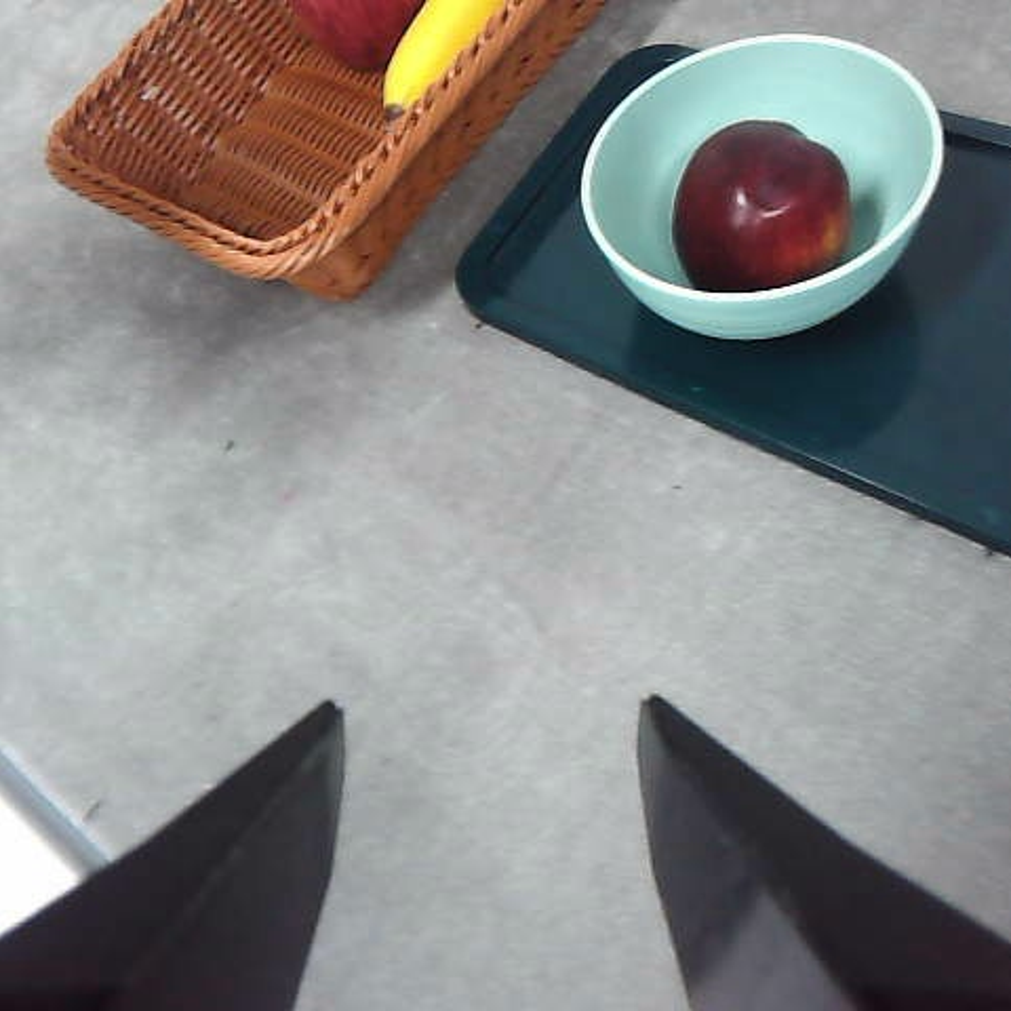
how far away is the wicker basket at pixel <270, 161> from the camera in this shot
489 millimeters.

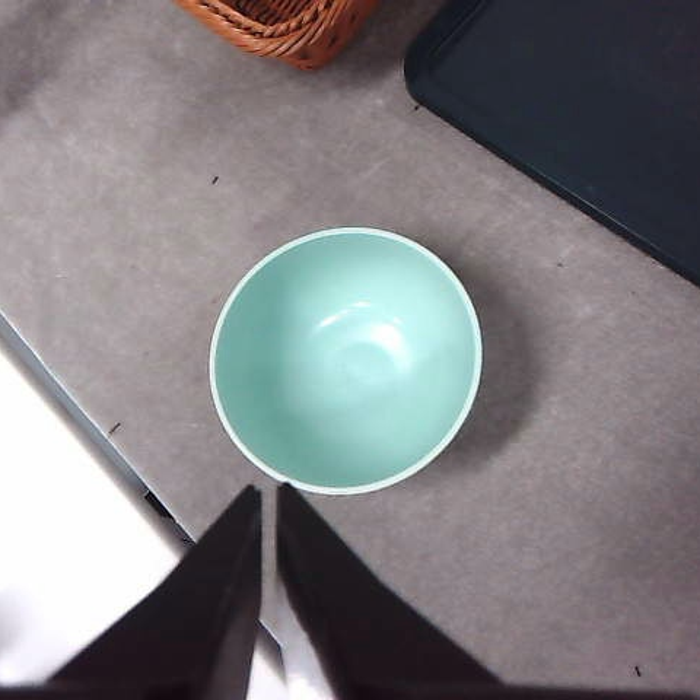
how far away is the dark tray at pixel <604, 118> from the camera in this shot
329 millimeters.

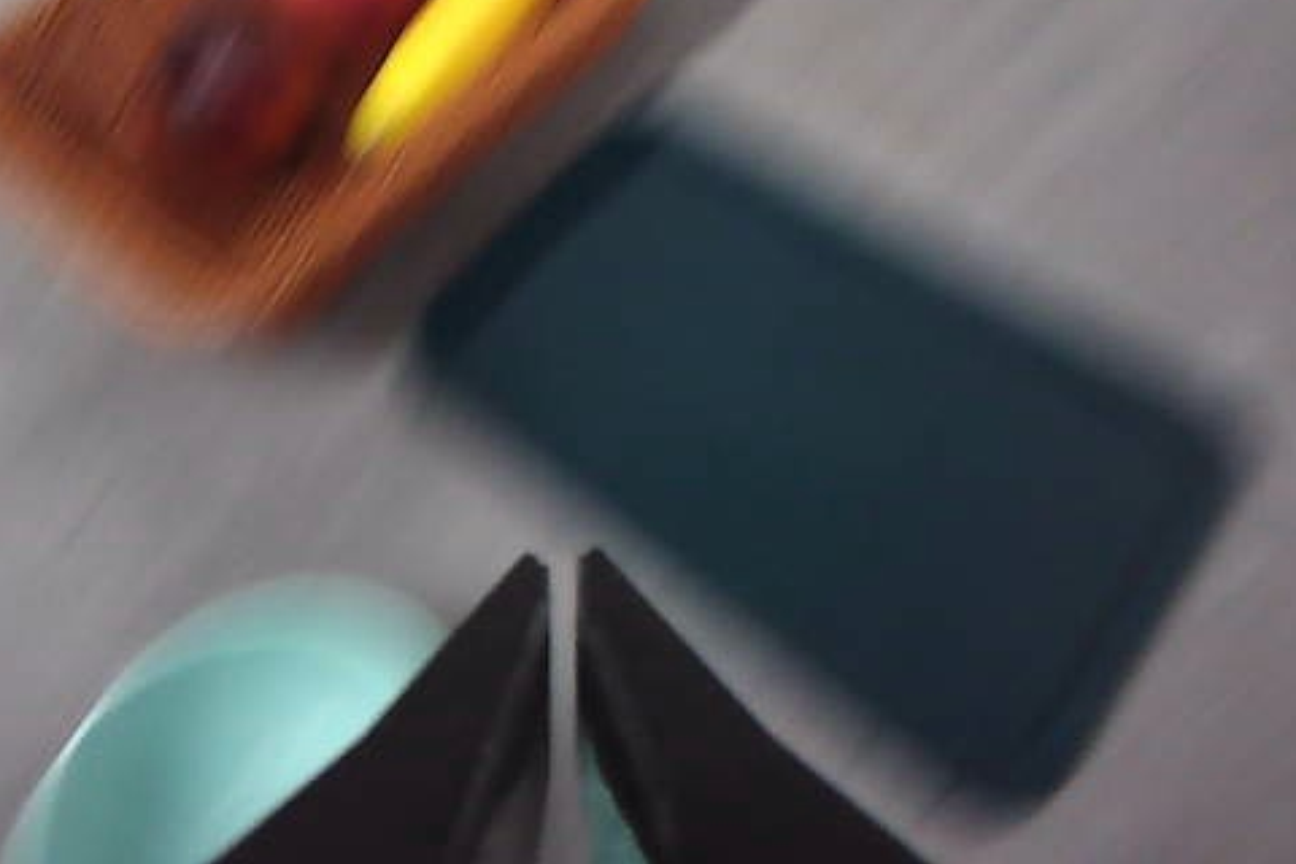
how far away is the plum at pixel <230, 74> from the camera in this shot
471 millimeters.

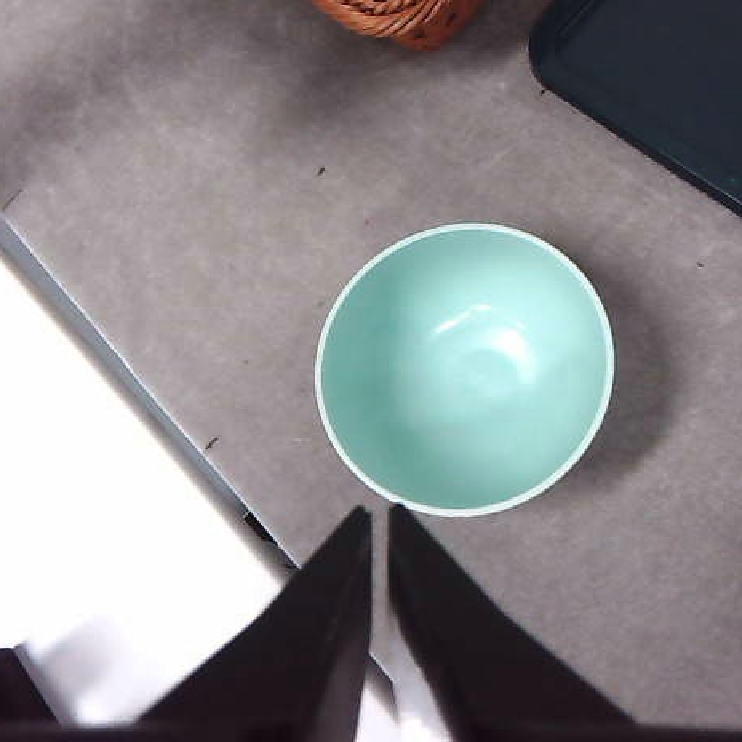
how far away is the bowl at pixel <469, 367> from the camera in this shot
337 millimeters.

